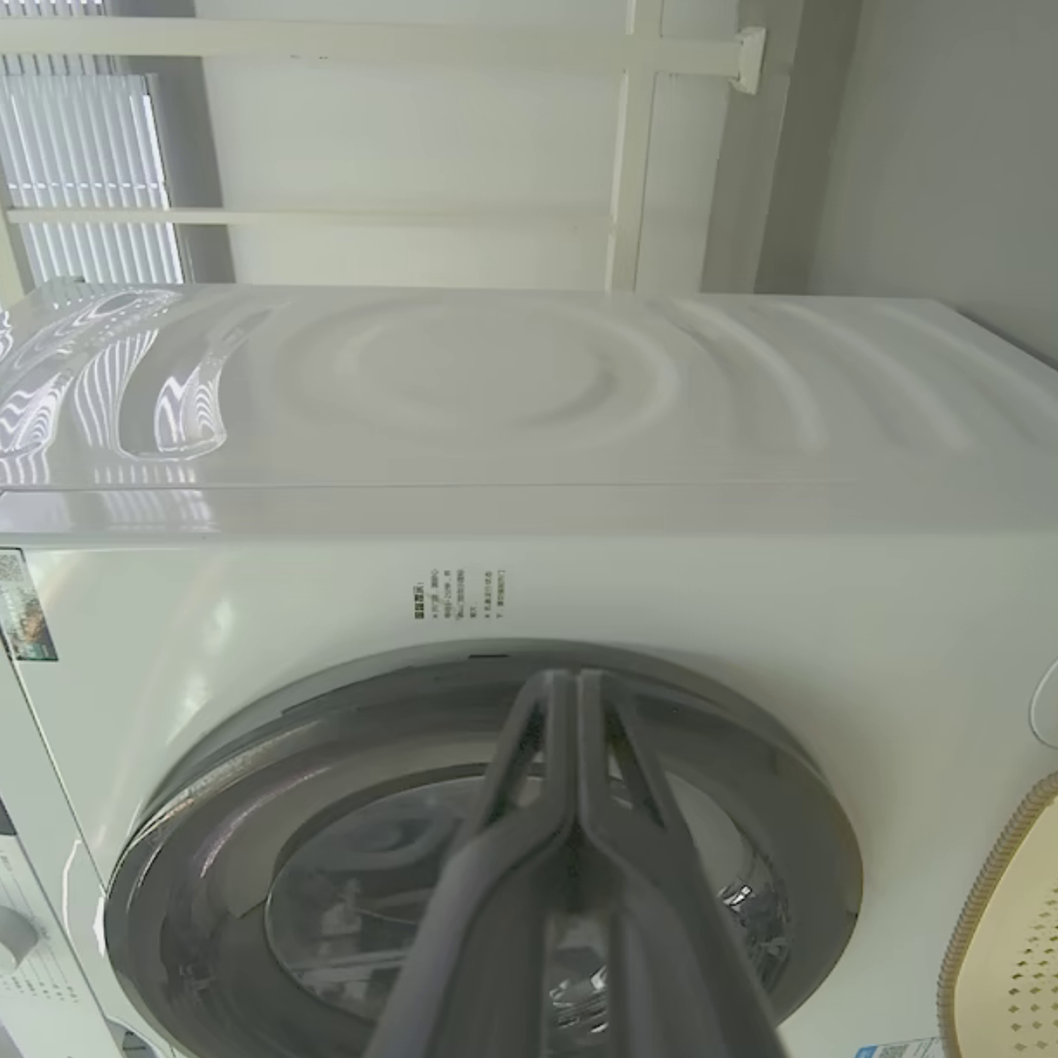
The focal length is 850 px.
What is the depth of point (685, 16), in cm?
113.3
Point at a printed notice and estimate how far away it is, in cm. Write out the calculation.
Position in the image: (464, 592)
Edge pixels: (412, 593), (507, 593)
Span in the image = 507 − 412 = 95 px
Real span ≈ 4.7 cm
Distance from the camera = focal length × real span ÷ span in the image = 850 × 4.7 ÷ 95 = 42.1 cm
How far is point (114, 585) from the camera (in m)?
0.412
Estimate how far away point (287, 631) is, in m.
0.424
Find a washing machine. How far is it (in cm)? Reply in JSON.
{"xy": [180, 571], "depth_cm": 40.9}
